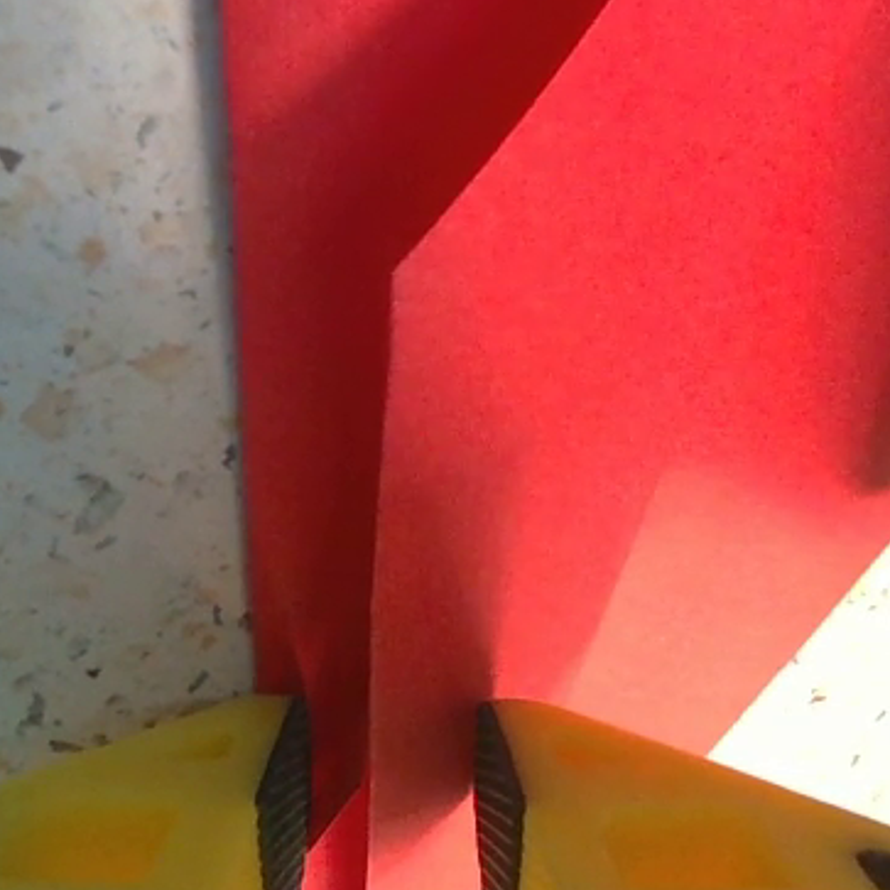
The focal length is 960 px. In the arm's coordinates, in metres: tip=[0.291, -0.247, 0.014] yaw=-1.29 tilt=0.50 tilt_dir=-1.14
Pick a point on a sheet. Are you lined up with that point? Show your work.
Sheet: at (675, 295)
Where the gripper would land: (384, 730)
Error right in the picture ≈ 0.032 m
Error up in the picture ≈ 0.040 m
Picture right, in the arm's axes = (cos(yaw), sin(yaw)) = (cos(-1.29), sin(-1.29)) = (0.277, -0.961)
Picture up, in the arm's axes = (-sin(yaw), cos(yaw)) = (0.961, 0.277)
Move = error right · picture right + error up · picture up = 0.032 · (0.277, -0.961) + 0.040 · (0.961, 0.277) = (0.047, -0.020) m
Goal = tip + move = (0.291, -0.247) + (0.047, -0.020) = (0.338, -0.267) m
Length of the move = √(0.047² + (-0.020)²) = 0.051 m
Lined up (within 0.02 m)? 0.051 ≥ 0.02, so no
